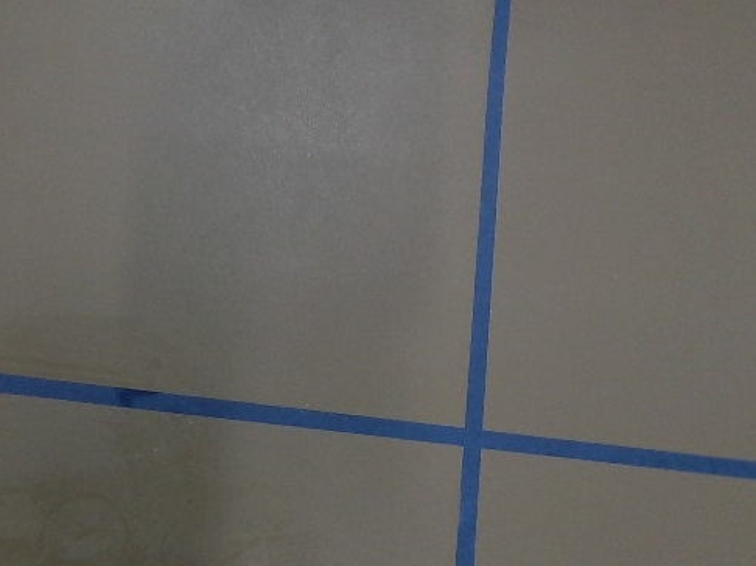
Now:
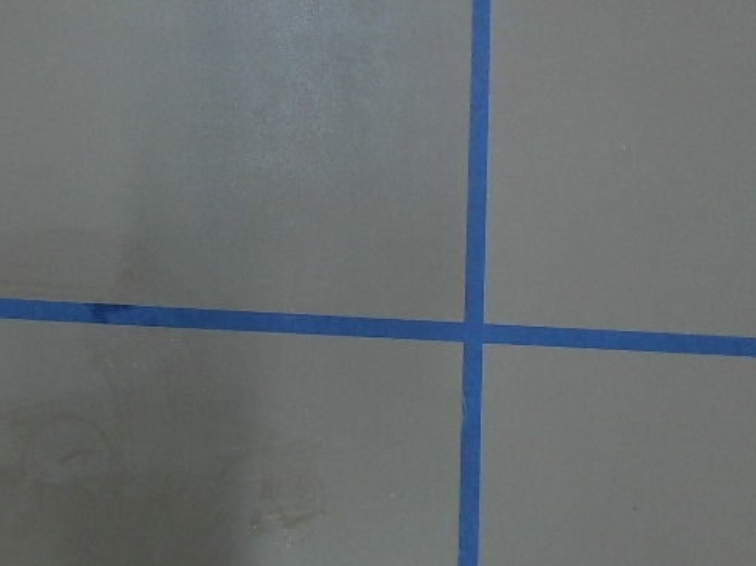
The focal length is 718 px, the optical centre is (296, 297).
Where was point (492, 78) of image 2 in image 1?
[498, 205]
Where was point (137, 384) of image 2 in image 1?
[156, 468]
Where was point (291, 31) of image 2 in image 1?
[320, 150]
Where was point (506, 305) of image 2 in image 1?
[505, 414]
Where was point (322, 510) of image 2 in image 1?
out of view
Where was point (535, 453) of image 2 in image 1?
[525, 556]
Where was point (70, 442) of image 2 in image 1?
[88, 519]
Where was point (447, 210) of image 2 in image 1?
[453, 322]
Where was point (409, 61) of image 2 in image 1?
[425, 184]
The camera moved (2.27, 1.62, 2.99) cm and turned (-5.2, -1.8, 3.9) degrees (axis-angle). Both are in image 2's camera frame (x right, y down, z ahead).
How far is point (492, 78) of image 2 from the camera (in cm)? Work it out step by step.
In image 1: (498, 205)
Lens distortion: small
Corrected for the turn = (498, 205) rotated by (5.2, 1.8, -3.9) degrees = (517, 122)
Shift in y = 122 - 78 = 44 px
Pixels from centre = 122 - 297 = -175 px
Depth = (focal length × move down - pixels from centre × move ahead) / shift = (718 × 1.62 - (-175) × 2.99) / 44 = (1163.16 - (-523.25)) / 44 = 1686.41 / 44 = 38.3 cm
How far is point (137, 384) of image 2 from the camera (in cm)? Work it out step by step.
In image 1: (156, 468)
Lens distortion: small
Corrected for the turn = (156, 468) rotated by (5.2, 1.8, -3.9) degrees = (191, 408)
Shift in x = 191 - 137 = 54 px
Pixels from centre = 191 - 296 = -105 px
Depth = (focal length × move right - pixels from centre × move ahead) / shift = (718 × 2.27 - (-105) × 2.99) / 54 = (1629.86 - (-313.95)) / 54 = 1943.81 / 54 = 36.0 cm
